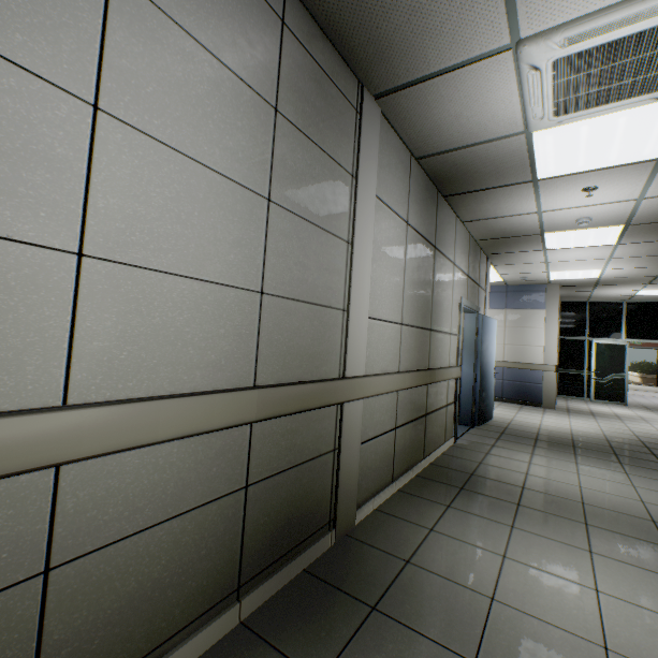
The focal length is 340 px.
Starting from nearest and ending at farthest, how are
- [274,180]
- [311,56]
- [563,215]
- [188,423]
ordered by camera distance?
[188,423], [274,180], [311,56], [563,215]

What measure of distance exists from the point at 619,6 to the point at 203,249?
8.28 feet

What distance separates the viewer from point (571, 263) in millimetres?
7061

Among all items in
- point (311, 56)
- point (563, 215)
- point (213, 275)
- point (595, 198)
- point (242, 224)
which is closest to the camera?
point (213, 275)

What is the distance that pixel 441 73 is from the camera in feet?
7.78

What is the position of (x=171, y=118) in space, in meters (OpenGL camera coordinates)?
(-0.61, 0.82, -1.31)

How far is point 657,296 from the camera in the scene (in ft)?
33.1

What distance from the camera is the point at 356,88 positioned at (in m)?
2.47

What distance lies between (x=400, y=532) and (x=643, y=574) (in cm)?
156

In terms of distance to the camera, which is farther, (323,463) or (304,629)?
(323,463)

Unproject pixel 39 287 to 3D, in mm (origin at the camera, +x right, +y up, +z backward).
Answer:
(-855, 124, -997)

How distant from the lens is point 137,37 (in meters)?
1.19

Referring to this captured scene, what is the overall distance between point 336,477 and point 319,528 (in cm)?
33

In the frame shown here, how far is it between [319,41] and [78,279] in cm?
203

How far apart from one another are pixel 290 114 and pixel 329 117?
415 millimetres

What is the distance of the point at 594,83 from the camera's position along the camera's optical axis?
7.54ft

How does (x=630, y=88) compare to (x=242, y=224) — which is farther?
(x=630, y=88)

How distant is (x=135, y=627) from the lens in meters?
1.29

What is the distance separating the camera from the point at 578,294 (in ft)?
34.6

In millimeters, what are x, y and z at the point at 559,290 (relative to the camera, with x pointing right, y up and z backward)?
(6691, 1131, -10060)

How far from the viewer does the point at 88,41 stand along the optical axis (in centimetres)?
107

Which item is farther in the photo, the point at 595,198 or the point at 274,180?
the point at 595,198

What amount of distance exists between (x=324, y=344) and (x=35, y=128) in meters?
1.67
